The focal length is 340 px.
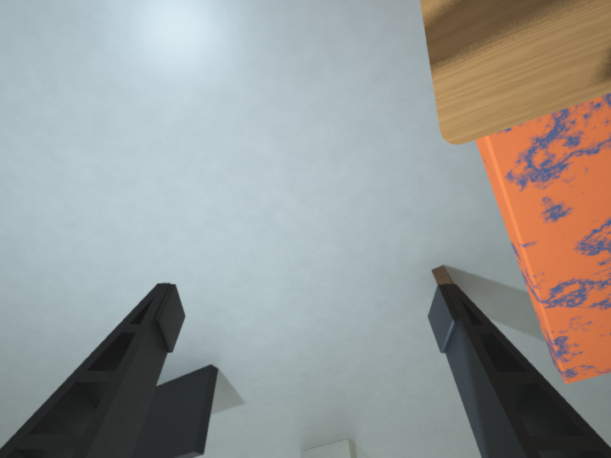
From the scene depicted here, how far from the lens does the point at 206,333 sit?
1.754 meters

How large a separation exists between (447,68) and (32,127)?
1.251 m

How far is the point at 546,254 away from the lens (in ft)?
0.925

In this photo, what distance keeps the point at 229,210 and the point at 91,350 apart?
1.249 metres

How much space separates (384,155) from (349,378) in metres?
1.515

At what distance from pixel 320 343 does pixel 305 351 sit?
0.106 m

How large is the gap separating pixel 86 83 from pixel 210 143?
358 mm

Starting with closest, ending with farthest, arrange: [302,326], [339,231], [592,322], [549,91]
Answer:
[549,91], [592,322], [339,231], [302,326]

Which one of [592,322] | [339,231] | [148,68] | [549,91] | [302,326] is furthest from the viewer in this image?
[302,326]

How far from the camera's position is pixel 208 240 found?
4.414 feet

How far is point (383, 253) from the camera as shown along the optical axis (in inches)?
55.89

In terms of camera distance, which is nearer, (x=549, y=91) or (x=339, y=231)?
(x=549, y=91)

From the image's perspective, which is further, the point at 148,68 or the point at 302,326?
the point at 302,326

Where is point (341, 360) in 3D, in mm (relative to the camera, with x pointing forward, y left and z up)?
(1968, -206, -753)

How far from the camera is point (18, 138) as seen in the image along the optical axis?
41.50 inches

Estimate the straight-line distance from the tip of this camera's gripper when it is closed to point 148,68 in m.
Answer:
1.027

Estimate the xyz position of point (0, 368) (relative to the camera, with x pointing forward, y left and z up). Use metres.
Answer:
(1.910, 1.690, -0.773)

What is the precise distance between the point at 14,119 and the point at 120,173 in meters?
0.311

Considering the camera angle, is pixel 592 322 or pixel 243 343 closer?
pixel 592 322

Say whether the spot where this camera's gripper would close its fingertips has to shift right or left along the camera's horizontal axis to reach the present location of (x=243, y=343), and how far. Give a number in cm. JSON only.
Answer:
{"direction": "left", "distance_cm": 32.9}

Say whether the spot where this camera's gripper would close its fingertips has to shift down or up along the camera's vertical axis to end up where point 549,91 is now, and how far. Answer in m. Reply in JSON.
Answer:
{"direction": "up", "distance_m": 0.104}

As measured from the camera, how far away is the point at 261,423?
2.509 meters

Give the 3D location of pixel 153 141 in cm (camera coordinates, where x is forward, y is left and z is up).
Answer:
(107.3, 47.4, 27.3)

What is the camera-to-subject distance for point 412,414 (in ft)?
8.145

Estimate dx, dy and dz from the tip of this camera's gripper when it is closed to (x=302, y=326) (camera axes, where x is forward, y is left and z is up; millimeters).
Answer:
(1616, 15, -469)

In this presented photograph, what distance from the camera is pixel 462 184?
1.212 meters

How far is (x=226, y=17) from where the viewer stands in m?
0.865
